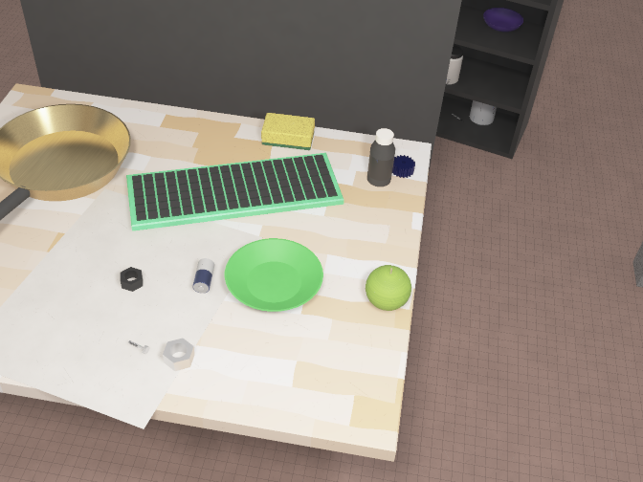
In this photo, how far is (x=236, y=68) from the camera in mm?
1578

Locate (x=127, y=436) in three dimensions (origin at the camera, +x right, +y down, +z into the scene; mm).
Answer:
(-448, 453, 1826)

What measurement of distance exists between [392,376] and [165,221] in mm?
458

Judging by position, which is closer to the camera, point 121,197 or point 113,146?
point 121,197

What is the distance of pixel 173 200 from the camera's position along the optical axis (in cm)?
132.7

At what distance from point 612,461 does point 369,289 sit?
3.312 ft

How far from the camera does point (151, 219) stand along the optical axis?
50.94 inches

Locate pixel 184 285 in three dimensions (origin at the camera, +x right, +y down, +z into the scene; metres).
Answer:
(-0.212, 0.069, 1.216)

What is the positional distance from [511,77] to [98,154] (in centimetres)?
161.5

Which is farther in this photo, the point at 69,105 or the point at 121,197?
the point at 69,105

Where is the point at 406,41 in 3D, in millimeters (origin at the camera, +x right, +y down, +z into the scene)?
(158, -373, 1472)

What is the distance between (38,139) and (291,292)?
0.58 meters

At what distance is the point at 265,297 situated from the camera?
120.1 centimetres

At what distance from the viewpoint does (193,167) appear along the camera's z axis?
139.0 centimetres

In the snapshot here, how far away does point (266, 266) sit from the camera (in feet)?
4.09

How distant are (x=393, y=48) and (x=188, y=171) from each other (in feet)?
1.49

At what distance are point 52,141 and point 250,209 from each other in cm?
41.0

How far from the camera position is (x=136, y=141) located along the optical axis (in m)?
1.46

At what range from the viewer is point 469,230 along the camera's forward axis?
2.36 metres

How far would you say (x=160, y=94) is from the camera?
1656mm
